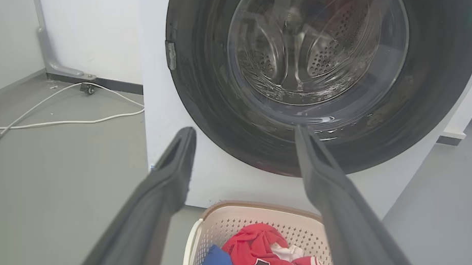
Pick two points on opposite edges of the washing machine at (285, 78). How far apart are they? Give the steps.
Real size ≈ 56.0 cm
Opposite edges: (143, 78), (470, 78)
Apparent size = 470 − 143 = 327 px
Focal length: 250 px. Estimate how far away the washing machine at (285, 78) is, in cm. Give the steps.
Depth = focal length × real size ÷ apparent size = 250 × 56.0 ÷ 327 = 42.8 cm
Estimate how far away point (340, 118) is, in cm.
50.6
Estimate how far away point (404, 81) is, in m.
0.423
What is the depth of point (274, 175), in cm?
58.2
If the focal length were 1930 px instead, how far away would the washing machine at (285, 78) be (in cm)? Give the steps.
Depth = focal length × real size ÷ apparent size = 1930 × 56.0 ÷ 327 = 330.5 cm
